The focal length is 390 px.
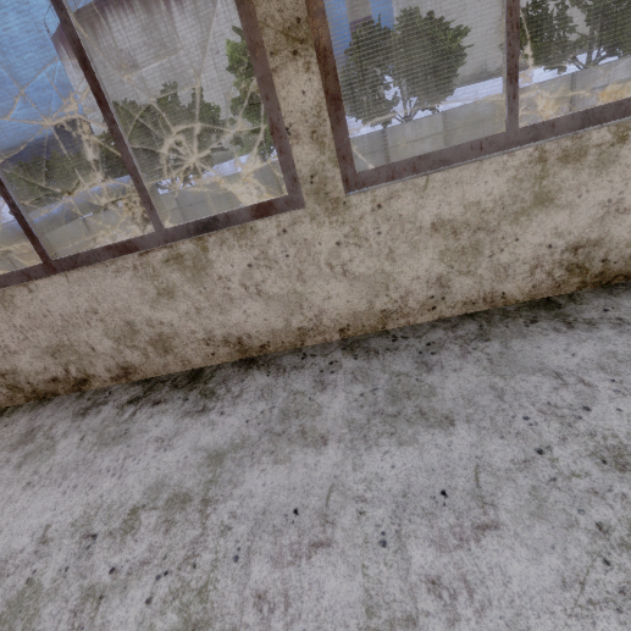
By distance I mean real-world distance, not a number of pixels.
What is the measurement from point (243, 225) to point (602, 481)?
177 centimetres

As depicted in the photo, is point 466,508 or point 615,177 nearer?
point 466,508

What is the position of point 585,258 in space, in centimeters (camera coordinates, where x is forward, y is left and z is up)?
(211, -138, 29)

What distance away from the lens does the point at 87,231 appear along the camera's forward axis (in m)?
22.4

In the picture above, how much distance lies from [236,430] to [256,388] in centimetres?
30

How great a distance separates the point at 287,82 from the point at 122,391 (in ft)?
6.58

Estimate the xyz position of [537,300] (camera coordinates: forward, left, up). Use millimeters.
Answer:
(2204, -1197, 76)

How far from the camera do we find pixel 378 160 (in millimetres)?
20707

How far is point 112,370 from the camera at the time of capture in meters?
2.47

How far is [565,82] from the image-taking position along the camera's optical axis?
1917 cm

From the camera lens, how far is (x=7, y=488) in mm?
1875

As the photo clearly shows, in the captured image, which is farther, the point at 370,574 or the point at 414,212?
the point at 414,212

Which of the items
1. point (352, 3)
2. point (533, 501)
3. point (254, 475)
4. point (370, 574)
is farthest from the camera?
point (352, 3)

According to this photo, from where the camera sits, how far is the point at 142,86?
7274 cm

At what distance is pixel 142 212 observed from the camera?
55.9 feet

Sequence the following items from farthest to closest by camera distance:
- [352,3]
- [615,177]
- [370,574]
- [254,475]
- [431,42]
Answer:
[352,3], [431,42], [615,177], [254,475], [370,574]

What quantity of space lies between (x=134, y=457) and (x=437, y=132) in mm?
21798

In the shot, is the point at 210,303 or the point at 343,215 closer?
the point at 343,215

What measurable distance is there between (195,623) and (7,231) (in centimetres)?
1066

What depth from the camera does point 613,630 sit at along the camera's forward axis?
956 millimetres

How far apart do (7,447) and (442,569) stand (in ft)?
7.98

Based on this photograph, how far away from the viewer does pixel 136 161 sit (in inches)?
75.0

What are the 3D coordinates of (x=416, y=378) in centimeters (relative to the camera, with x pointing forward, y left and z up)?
(188, -47, -30)
